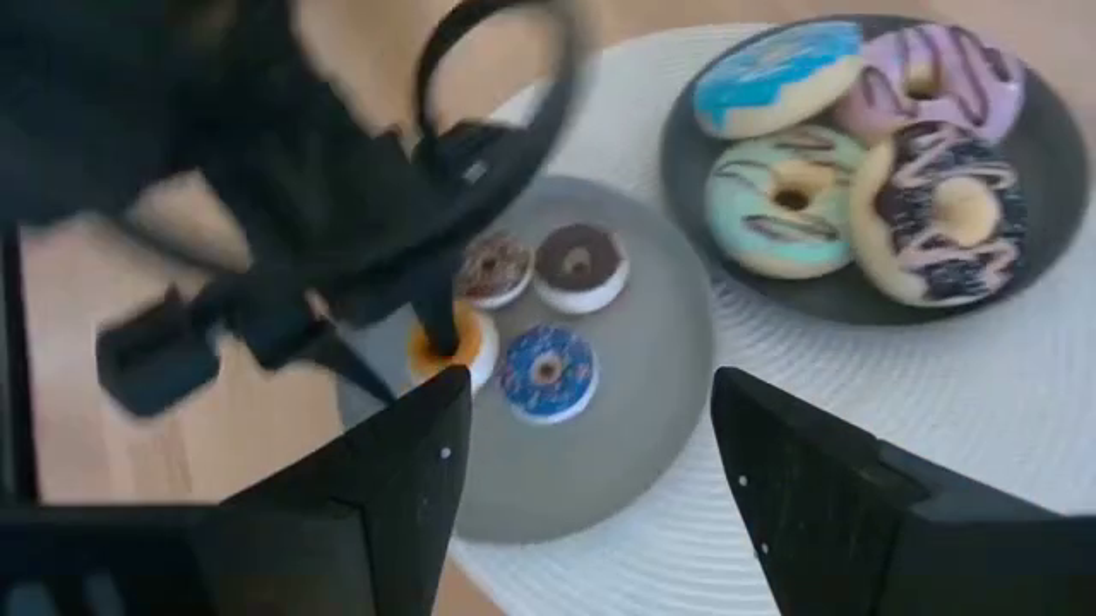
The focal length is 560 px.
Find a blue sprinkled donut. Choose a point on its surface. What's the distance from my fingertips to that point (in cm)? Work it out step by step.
Where the fingertips would meet: pixel (602, 405), depth: about 10.9 cm
Blue sprinkled donut: pixel (550, 370), depth: about 26.9 cm
Ahead = object depth - fingertip depth = 26.9 - 10.9 = 16.0 cm
Right of the fingertips: about -1.0 cm
Down from the fingertips: about 1.0 cm
Total distance = sqrt(ahead^2 + right^2 + down^2) = sqrt(16.0^2 + (-1.0)^2 + 1.0^2) = 16.1 cm
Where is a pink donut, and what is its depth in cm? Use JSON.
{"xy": [937, 77], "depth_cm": 28.3}
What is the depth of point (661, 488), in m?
0.252
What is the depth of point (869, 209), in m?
0.234
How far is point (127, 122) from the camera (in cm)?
12.6
